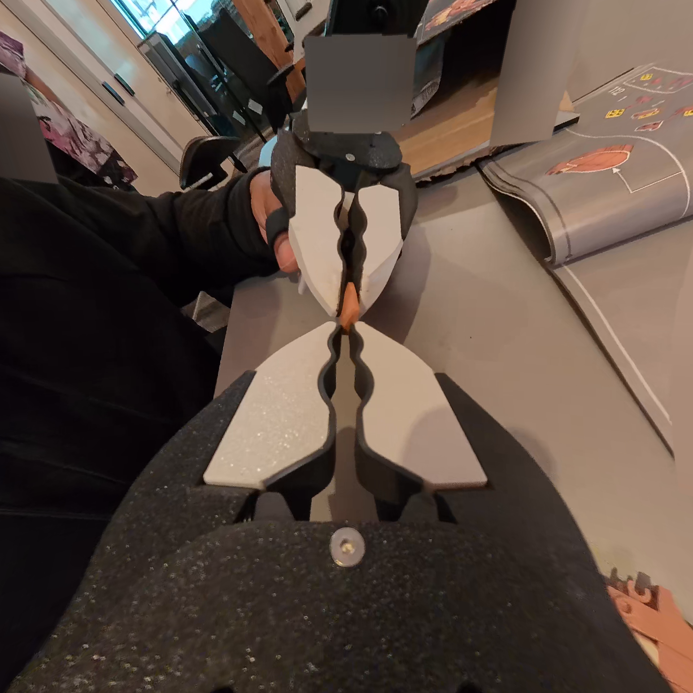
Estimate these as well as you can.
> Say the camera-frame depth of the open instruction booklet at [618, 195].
15.0 cm
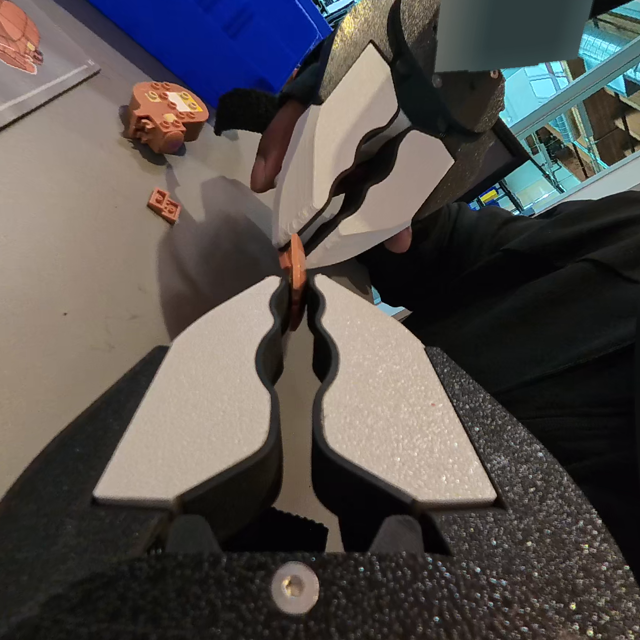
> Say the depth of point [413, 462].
7.0 cm
